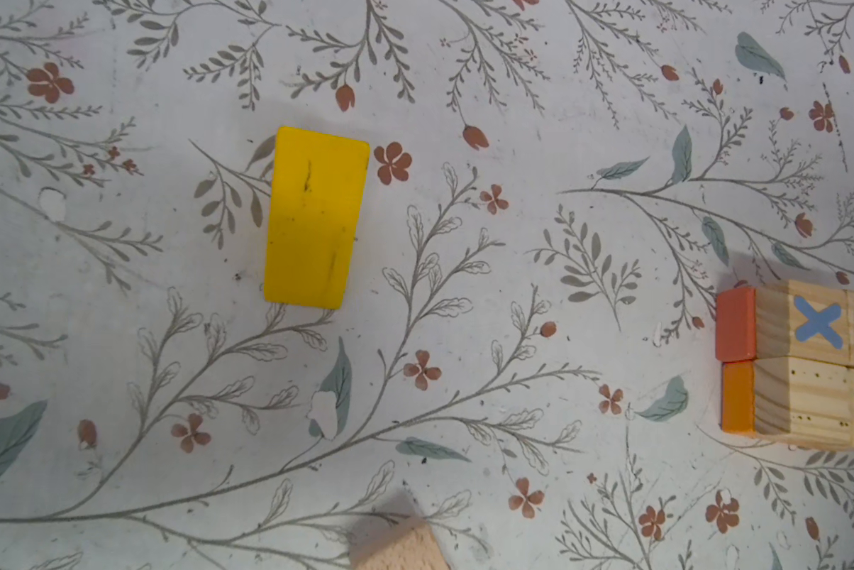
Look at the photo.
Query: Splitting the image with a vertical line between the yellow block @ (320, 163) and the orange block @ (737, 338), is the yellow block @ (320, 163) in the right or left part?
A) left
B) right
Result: A
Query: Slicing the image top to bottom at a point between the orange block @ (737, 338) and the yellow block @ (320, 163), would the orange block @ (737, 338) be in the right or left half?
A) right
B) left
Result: A
